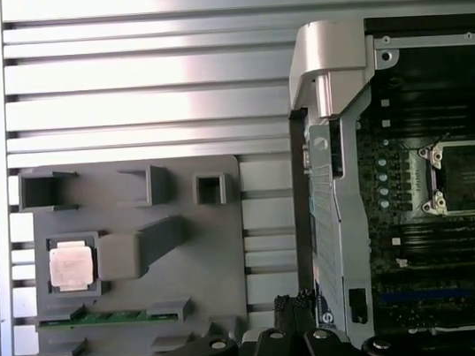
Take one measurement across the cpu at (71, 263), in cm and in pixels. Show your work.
Physical size ≈ 5.0 cm
Edge pixels: (71, 241), (71, 291)
Apparent size = 291 − 241 = 50 px
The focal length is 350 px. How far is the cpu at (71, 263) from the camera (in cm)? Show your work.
Depth = focal length × physical size ÷ apparent size = 350 × 5.0 ÷ 50 = 35.0 cm
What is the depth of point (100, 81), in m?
0.375
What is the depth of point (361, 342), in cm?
19.8
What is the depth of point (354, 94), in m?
0.208
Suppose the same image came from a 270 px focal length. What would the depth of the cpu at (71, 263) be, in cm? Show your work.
Depth = focal length × physical size ÷ apparent size = 270 × 5.0 ÷ 50 = 27.0 cm
